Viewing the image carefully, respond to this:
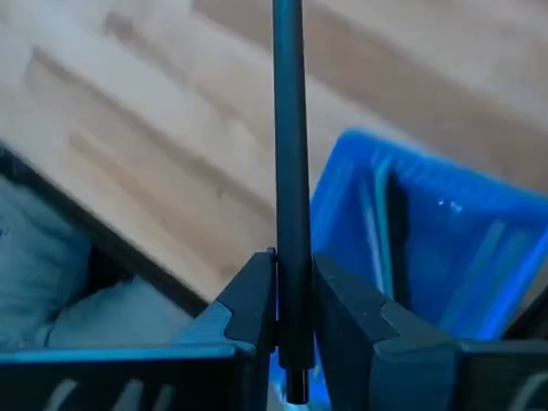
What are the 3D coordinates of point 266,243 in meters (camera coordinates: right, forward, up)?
(-0.006, 0.278, -0.029)

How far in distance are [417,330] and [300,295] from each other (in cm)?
3.9

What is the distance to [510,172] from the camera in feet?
0.765

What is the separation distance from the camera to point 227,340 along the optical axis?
60 millimetres

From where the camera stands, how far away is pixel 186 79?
0.278 metres

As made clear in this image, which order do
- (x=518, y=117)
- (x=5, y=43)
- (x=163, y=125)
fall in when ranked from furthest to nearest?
1. (x=5, y=43)
2. (x=163, y=125)
3. (x=518, y=117)

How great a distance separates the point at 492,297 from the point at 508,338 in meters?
0.047

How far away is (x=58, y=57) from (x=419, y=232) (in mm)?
317

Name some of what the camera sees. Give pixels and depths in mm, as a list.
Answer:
- blue bin (459, 263): 246 mm

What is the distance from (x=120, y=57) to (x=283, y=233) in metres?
0.259

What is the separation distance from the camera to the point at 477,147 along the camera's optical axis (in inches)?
9.29

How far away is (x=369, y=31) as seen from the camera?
9.56 inches

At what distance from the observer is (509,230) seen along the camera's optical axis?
8.77 inches

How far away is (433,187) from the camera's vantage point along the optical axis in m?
0.240

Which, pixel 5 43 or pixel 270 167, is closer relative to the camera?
pixel 270 167

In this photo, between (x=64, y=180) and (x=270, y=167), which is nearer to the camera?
(x=270, y=167)

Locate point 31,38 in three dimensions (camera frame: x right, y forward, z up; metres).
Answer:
(-0.209, 0.309, 0.144)

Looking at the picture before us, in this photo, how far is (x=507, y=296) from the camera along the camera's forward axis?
0.191 meters
